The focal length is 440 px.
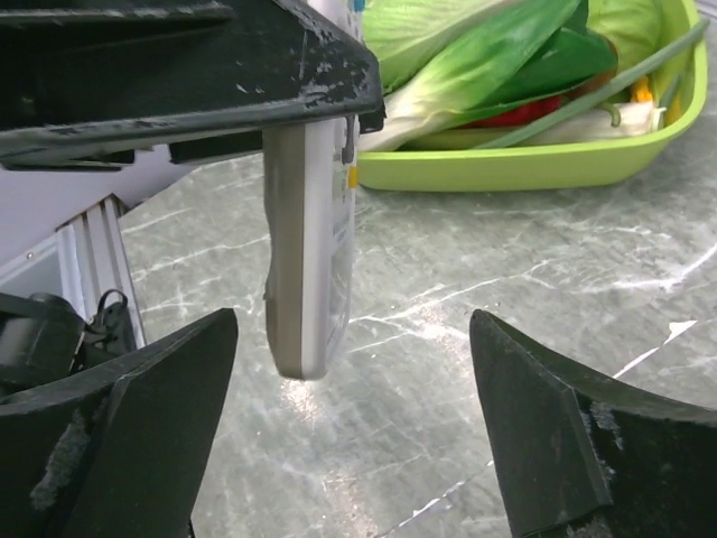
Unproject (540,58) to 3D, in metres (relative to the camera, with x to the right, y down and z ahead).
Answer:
(0.126, -0.151, 0.318)

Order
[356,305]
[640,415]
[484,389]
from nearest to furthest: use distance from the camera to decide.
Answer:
[640,415] → [484,389] → [356,305]

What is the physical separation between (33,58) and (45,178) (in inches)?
23.37

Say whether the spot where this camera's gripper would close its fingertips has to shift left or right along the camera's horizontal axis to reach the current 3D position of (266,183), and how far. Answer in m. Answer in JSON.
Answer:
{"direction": "left", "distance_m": 0.022}

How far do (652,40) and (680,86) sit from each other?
5.8cm

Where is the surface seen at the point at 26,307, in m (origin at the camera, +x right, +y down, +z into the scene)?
(-0.273, 0.033, 0.350)

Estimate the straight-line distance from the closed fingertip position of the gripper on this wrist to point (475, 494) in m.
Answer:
0.242

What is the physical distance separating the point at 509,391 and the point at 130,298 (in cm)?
51.7

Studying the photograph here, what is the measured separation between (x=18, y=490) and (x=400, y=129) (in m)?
0.382

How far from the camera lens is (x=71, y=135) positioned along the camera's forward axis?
0.087m

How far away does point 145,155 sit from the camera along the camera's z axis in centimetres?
59.8

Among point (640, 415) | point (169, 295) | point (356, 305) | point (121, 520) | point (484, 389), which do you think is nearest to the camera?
point (640, 415)

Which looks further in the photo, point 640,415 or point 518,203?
point 518,203

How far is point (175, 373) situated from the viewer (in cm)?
10.4

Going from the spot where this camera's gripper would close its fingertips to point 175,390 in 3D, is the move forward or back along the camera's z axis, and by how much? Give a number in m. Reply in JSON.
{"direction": "back", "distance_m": 0.046}

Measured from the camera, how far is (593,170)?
37.8 centimetres

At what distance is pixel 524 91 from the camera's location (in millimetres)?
341

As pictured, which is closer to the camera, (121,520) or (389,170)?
(121,520)

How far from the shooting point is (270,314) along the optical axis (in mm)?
127

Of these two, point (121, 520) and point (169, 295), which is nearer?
point (121, 520)

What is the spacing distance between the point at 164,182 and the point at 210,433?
0.592 metres

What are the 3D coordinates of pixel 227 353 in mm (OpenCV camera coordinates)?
(-45, 28, 142)

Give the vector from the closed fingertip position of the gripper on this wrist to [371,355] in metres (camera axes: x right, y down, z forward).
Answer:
(0.009, 0.062, 0.249)

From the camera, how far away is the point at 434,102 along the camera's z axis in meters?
0.378

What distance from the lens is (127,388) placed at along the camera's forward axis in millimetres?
84

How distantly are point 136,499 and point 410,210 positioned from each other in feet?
1.332

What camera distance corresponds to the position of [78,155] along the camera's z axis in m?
0.091
